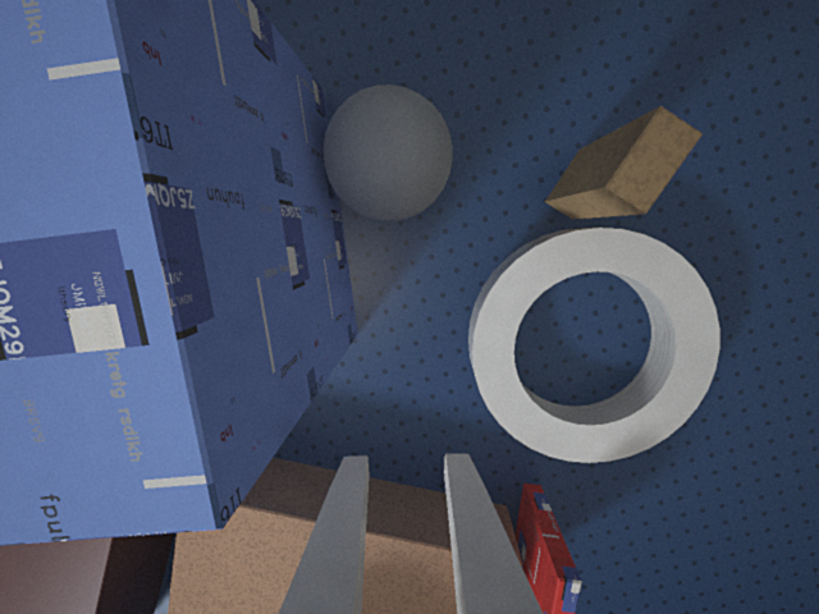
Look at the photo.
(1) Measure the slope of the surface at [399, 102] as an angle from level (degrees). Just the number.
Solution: 40
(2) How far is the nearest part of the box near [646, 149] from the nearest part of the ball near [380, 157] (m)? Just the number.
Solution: 0.050
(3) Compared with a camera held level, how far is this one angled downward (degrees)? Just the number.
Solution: 80
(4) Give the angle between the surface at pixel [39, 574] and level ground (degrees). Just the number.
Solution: 0
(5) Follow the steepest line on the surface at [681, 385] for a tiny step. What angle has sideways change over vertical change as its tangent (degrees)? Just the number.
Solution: 90
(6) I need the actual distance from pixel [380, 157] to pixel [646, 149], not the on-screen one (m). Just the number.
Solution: 0.092
